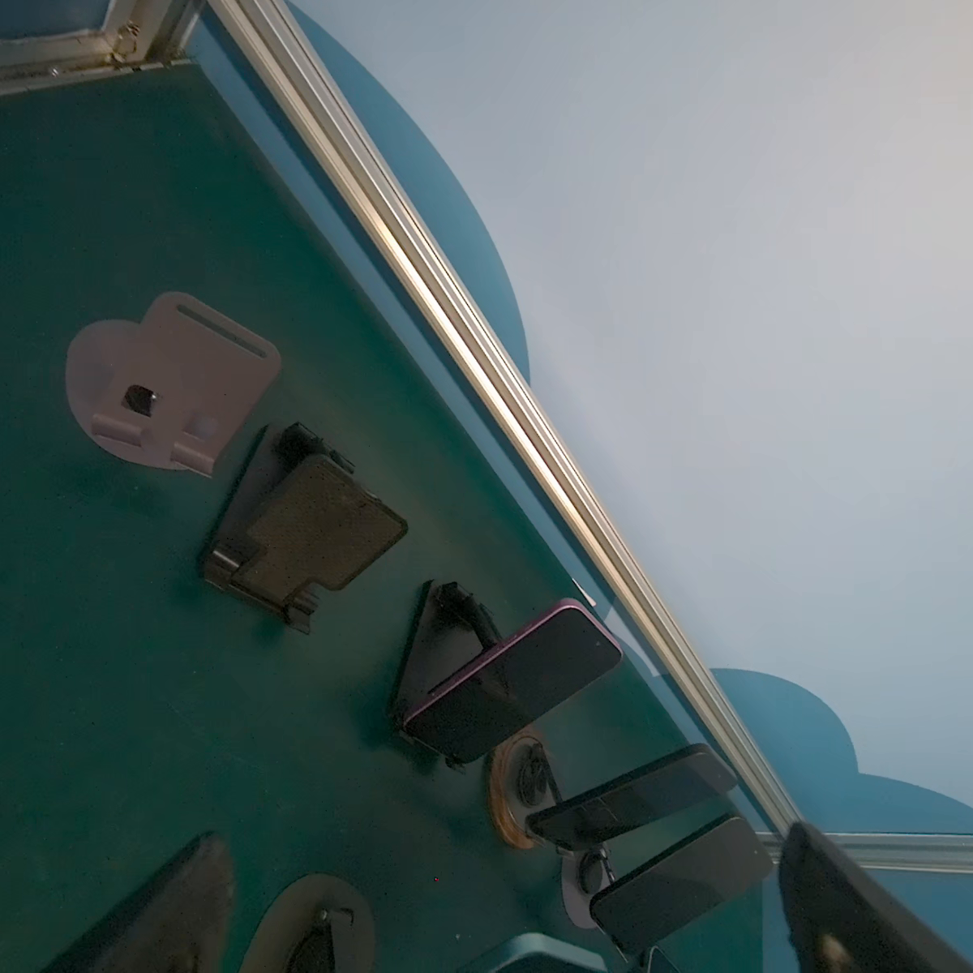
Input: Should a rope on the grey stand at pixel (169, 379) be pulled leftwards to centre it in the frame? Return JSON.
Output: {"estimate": "no"}
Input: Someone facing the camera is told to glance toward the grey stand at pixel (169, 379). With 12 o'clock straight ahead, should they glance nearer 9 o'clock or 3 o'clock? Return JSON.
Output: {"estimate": "3 o'clock"}
